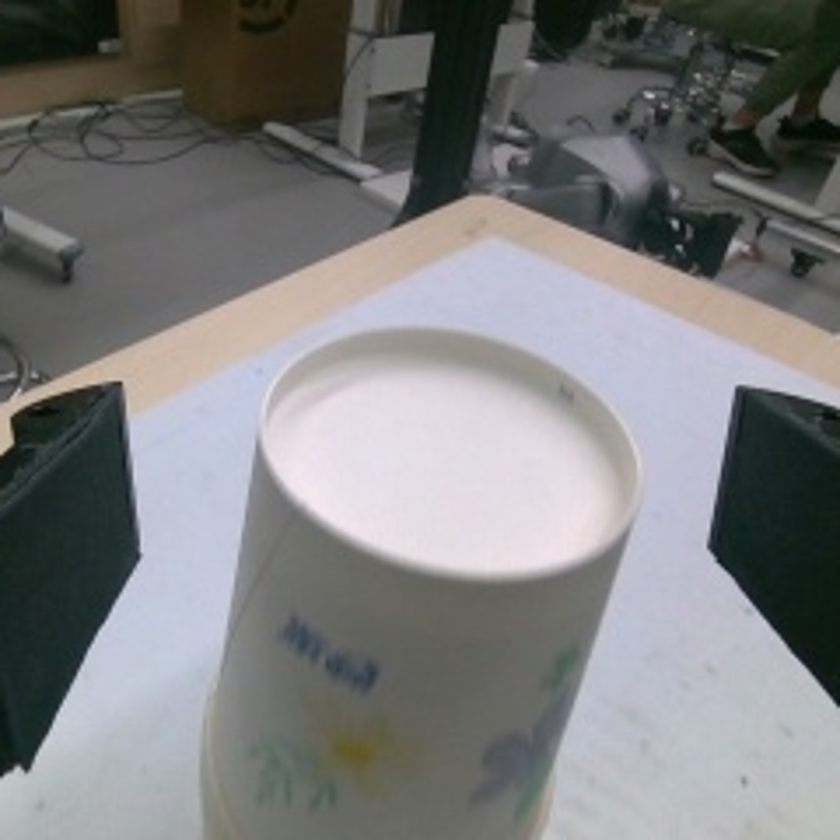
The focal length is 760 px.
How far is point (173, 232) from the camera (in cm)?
189.4
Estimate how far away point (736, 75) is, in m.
3.378
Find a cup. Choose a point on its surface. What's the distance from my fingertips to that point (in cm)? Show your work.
Where the fingertips would meet: pixel (422, 469), depth ≈ 11.4 cm
Cup: pixel (446, 481), depth ≈ 10.1 cm
Forward = object depth − fingertip depth = 10.1 − 11.4 = -1.3 cm
Right of the fingertips ≈ 0.2 cm
Down from the fingertips ≈ 0.1 cm
Total distance = √(forward² + right² + down²) = √((-1.3)² + 0.2² + 0.1²) = 1.3 cm
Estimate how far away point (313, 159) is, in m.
2.335
